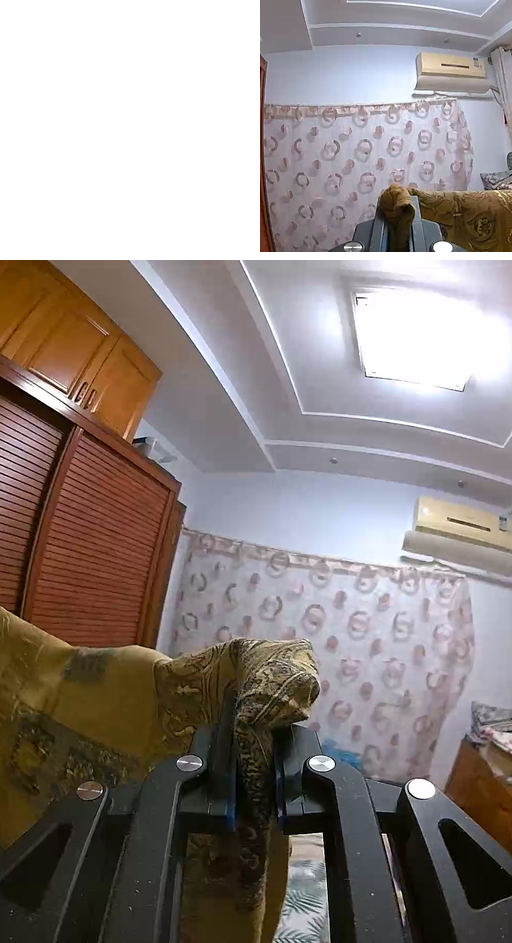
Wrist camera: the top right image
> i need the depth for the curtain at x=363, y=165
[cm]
219.5 cm
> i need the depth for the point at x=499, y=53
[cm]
234.2 cm
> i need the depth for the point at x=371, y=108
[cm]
227.9 cm
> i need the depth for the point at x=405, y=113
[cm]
234.1 cm
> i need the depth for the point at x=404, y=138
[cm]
230.7 cm
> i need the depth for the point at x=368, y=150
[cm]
222.3 cm
